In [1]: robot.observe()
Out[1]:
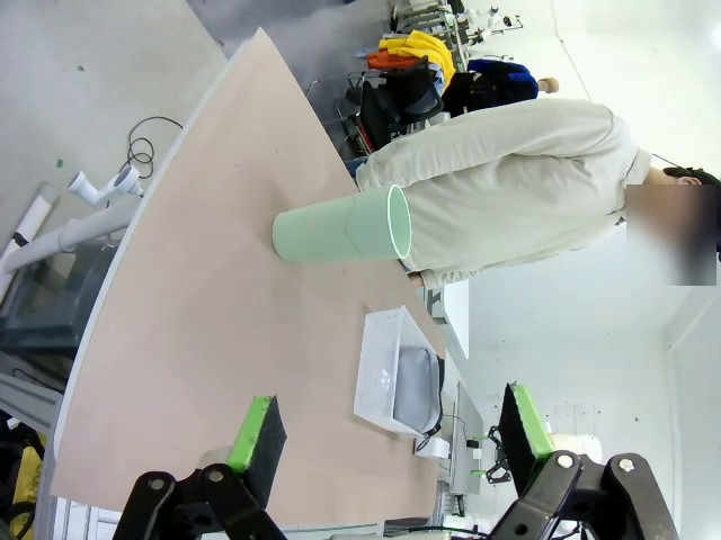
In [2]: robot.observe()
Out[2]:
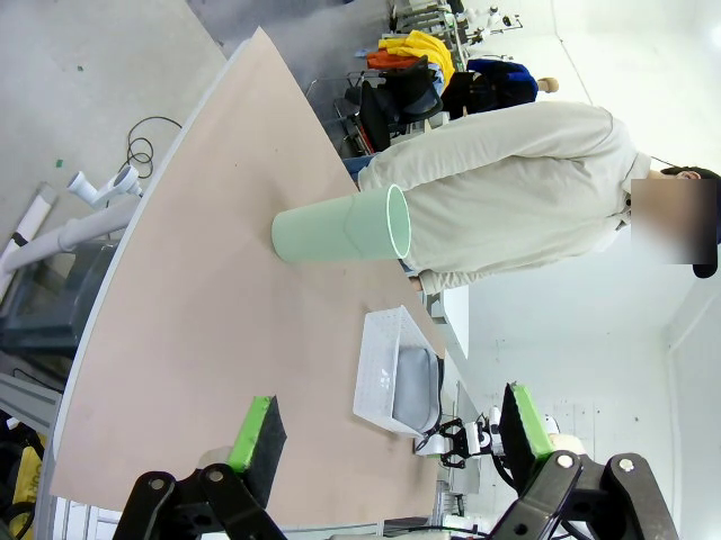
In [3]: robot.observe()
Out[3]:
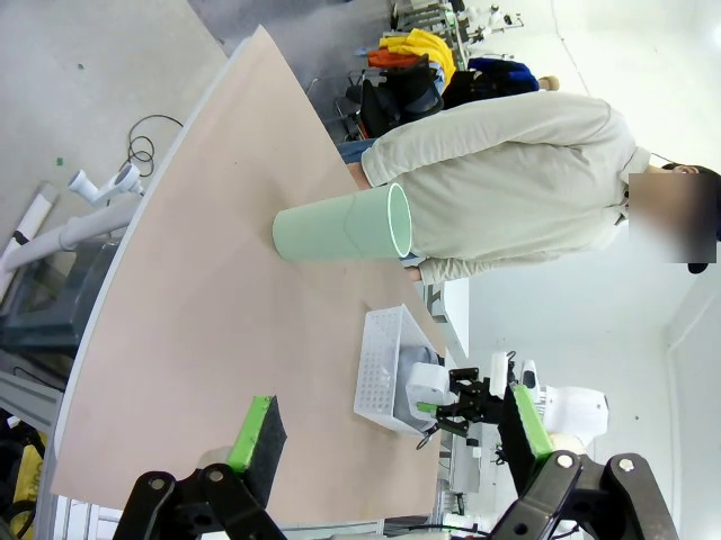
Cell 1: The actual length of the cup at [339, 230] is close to 175 mm.
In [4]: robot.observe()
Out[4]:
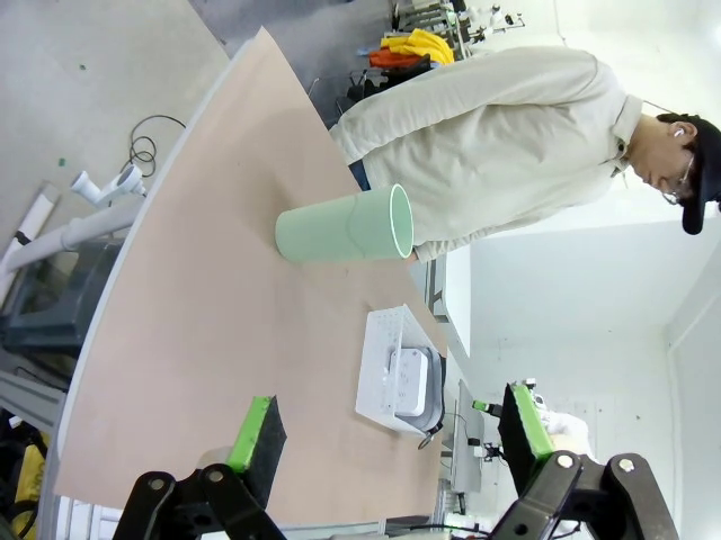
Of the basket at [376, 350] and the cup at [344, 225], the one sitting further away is the basket.
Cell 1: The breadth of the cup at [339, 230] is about 73 mm.
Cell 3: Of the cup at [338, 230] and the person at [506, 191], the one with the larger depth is the person.
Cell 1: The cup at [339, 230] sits 456 mm from the camera.
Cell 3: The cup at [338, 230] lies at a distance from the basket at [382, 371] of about 320 mm.
